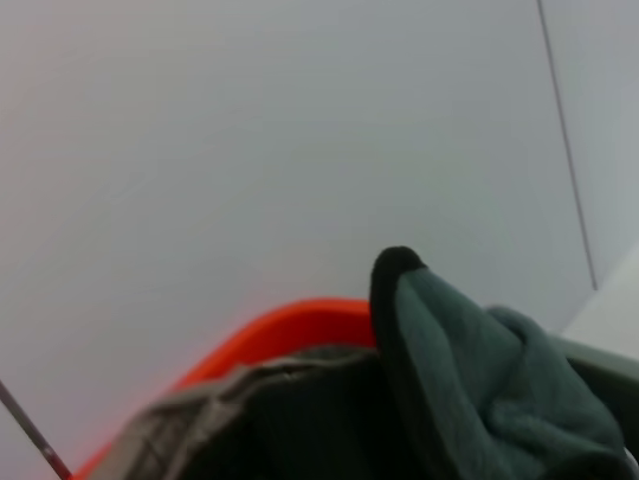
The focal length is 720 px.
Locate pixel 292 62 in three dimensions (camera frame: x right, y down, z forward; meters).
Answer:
(-0.012, -0.081, 0.328)

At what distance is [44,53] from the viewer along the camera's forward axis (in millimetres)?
257

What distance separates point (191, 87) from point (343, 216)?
10.6 centimetres

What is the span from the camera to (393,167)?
0.382 metres

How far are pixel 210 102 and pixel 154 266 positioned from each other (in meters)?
0.072

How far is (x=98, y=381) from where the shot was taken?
0.961 ft

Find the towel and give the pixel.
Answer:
[492, 400]

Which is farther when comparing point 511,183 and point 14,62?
point 511,183

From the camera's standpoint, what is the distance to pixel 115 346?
295mm

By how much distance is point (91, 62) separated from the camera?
0.882 feet

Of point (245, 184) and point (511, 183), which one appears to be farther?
point (511, 183)

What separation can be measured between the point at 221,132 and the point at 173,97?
2.7 cm

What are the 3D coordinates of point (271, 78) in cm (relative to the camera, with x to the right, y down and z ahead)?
(-2.1, -7.2, 32.2)

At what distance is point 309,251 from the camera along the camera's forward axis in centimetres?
35.3

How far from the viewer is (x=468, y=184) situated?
425 millimetres

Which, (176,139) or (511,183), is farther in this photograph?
(511,183)

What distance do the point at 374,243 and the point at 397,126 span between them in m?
0.063

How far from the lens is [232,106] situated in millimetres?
311
